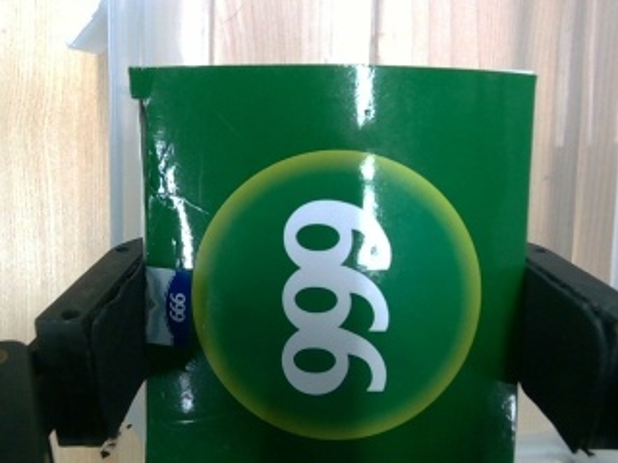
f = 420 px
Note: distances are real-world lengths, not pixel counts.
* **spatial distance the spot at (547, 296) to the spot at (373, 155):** 41 millimetres
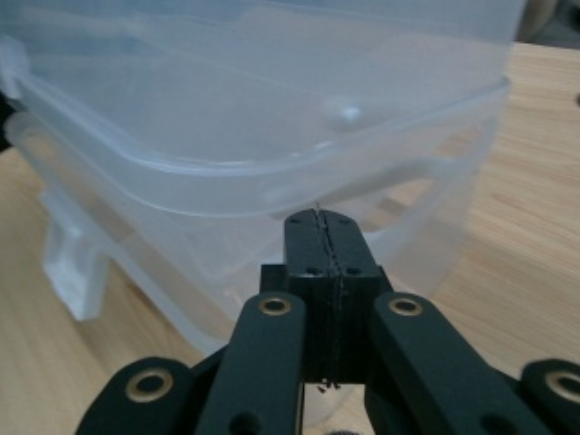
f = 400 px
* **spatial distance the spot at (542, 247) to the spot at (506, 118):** 148 millimetres
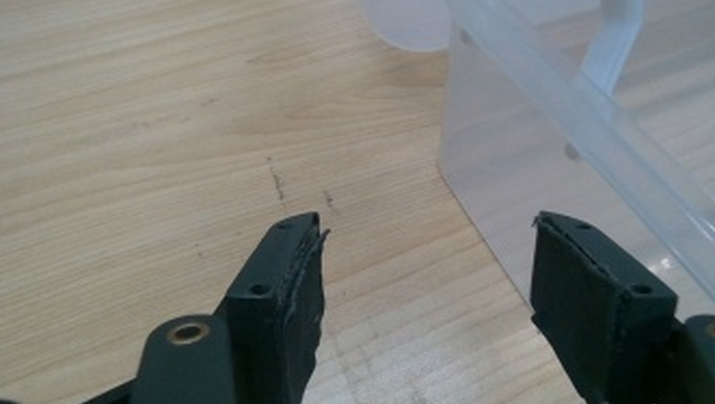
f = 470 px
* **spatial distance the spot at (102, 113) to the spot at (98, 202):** 64 millimetres
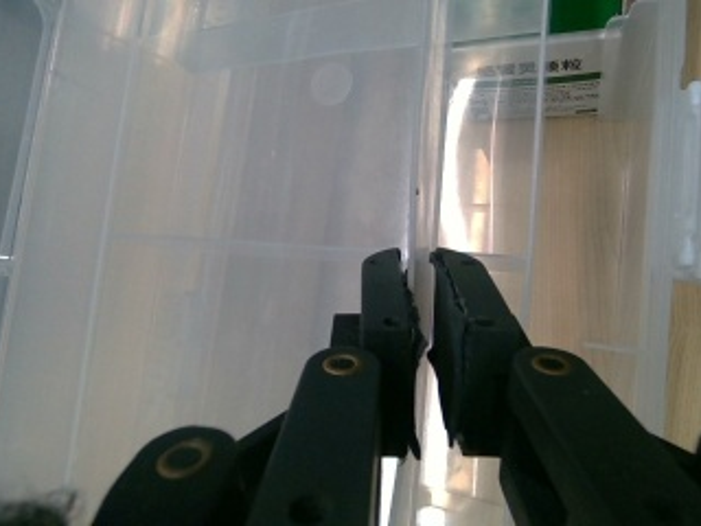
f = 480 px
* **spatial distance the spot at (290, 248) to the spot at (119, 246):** 86 millimetres
